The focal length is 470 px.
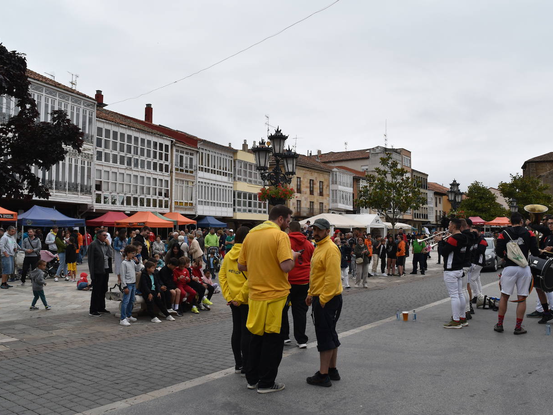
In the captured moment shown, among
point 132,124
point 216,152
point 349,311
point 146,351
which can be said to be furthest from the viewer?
point 216,152

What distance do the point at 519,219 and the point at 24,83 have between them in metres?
8.91

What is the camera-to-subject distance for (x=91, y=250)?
33.2 ft

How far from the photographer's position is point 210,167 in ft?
149

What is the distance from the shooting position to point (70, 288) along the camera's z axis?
1441 centimetres

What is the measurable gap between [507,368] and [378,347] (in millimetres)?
1784

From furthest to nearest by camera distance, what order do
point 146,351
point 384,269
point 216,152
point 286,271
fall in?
point 216,152, point 384,269, point 146,351, point 286,271

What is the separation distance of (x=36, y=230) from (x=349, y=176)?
178 ft

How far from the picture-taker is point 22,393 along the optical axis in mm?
4951

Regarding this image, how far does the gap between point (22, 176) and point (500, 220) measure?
38112mm

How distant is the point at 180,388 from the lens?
5.10m

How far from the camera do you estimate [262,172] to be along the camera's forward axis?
14039 mm

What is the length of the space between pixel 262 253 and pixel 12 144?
5.45 meters

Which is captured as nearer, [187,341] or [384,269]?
[187,341]

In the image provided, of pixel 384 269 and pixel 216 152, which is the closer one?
pixel 384 269

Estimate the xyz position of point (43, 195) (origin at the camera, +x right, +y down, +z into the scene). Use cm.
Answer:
(-432, -21, 863)

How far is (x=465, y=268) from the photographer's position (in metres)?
9.55

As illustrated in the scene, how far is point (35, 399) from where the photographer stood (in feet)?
15.7

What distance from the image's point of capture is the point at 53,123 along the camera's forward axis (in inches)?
323

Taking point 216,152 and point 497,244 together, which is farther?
point 216,152

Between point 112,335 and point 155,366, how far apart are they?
2.45m

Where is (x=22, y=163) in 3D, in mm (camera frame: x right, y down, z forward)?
(-4256, -733, 7823)

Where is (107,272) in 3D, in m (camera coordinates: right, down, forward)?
(-3.72, 1.43, 10.24)
